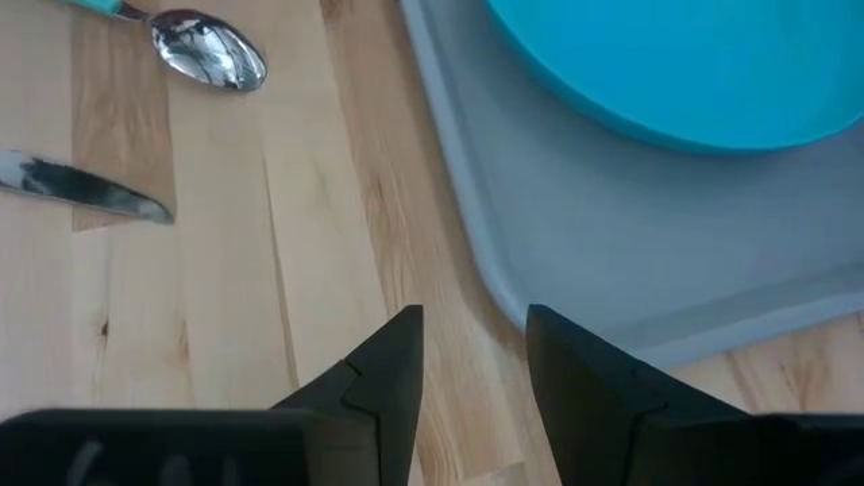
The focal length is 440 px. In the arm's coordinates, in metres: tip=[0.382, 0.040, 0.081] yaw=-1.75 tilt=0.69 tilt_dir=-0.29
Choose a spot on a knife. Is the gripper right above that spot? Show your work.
Knife: at (41, 177)
Going straight down, the gripper lands at: (437, 354)
Error right in the image ≈ -0.186 m
Error up in the image ≈ 0.078 m
Image right, in the arm's axes = (cos(yaw), sin(yaw)) = (cos(-1.75), sin(-1.75)) = (-0.178, -0.984)
Image up, in the arm's axes = (-sin(yaw), cos(yaw)) = (0.984, -0.178)
Move = error right × image right + error up × image up = -0.186 × (-0.178, -0.984) + 0.078 × (0.984, -0.178) = (0.110, 0.169) m
Target = tip + move = (0.382, 0.040) + (0.110, 0.169) = (0.492, 0.209) m
Distance to move = √(0.110² + 0.169²) = 0.202 m
Lined up (within 0.02 m)? 0.202 ≥ 0.02, so no
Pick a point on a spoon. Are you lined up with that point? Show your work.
Spoon: at (199, 45)
Going straight down, the gripper lands at: (437, 354)
Error right in the image ≈ -0.124 m
Error up in the image ≈ 0.154 m
Image right, in the arm's axes = (cos(yaw), sin(yaw)) = (cos(-1.75), sin(-1.75)) = (-0.178, -0.984)
Image up, in the arm's axes = (-sin(yaw), cos(yaw)) = (0.984, -0.178)
Move = error right × image right + error up × image up = -0.124 × (-0.178, -0.984) + 0.154 × (0.984, -0.178) = (0.174, 0.095) m
Target = tip + move = (0.382, 0.040) + (0.174, 0.095) = (0.556, 0.135) m
Distance to move = √(0.174² + 0.095²) = 0.198 m
Lined up (within 0.02 m)? 0.198 ≥ 0.02, so no
